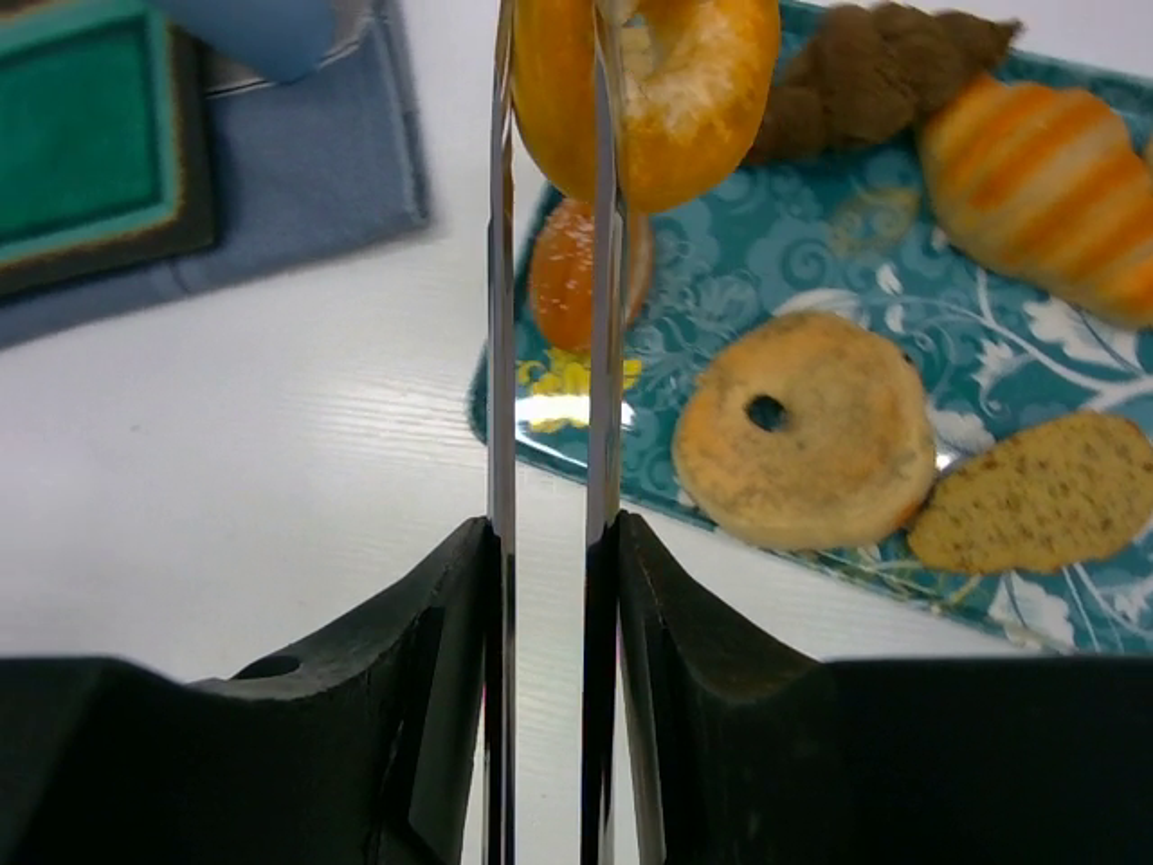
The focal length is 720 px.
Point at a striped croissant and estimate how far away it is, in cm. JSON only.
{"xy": [1047, 172], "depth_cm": 28.9}
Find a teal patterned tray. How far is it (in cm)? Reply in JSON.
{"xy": [811, 271], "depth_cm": 34.6}
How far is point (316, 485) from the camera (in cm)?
37.9
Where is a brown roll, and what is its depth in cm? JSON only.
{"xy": [865, 81], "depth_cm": 29.4}
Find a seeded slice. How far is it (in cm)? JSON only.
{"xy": [1034, 496], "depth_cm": 30.0}
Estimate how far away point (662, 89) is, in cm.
20.0
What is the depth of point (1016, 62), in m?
0.337
